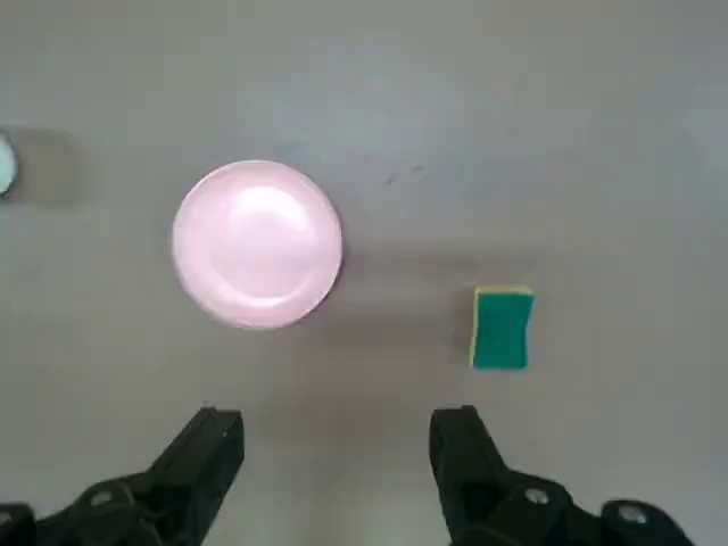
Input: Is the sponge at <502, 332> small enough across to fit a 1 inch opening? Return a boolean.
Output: False
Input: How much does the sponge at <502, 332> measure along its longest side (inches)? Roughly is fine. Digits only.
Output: 4
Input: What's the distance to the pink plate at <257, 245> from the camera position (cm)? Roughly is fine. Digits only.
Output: 54
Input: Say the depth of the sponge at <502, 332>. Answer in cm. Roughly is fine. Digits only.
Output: 54
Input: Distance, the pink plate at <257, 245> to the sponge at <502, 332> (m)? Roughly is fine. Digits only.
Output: 0.32
